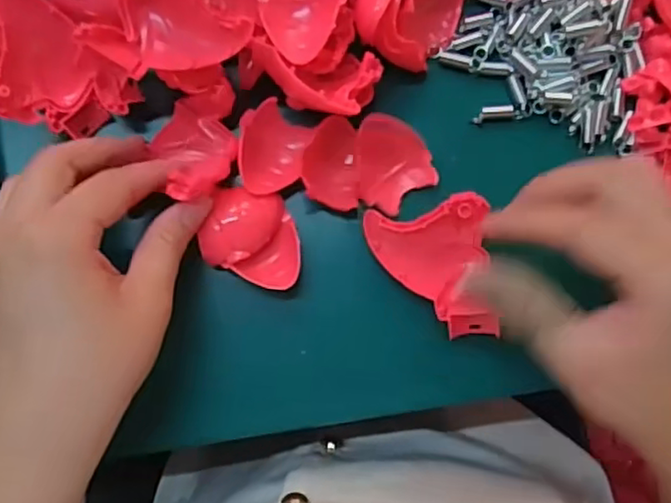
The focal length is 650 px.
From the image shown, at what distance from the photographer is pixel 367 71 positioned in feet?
0.979

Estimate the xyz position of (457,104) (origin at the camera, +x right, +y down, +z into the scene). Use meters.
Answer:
(0.062, -0.075, 0.332)

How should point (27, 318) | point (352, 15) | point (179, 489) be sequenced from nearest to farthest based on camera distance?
point (27, 318), point (352, 15), point (179, 489)

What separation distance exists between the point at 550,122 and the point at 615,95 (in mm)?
35

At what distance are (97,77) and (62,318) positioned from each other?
13.2 centimetres

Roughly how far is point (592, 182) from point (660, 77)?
0.102 metres

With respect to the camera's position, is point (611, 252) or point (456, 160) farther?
point (456, 160)

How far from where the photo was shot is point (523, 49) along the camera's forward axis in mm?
325

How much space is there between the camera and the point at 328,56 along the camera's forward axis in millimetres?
295

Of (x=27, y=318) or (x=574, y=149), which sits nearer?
(x=27, y=318)

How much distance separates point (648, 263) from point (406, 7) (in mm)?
156

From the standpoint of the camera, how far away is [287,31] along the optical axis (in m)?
0.290

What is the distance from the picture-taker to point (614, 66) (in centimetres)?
32.9

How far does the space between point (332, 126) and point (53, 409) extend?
0.170 metres

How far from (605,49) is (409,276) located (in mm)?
150

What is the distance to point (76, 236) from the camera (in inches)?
9.82

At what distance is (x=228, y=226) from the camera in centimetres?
30.6

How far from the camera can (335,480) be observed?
326mm

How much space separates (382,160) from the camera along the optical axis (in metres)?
0.312

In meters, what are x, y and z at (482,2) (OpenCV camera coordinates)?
(0.075, -0.126, 0.330)

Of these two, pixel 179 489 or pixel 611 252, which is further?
pixel 179 489

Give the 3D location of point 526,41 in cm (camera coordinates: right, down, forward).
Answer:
(9.5, -10.5, 32.4)

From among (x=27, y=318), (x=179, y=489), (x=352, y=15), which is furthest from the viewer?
(x=179, y=489)
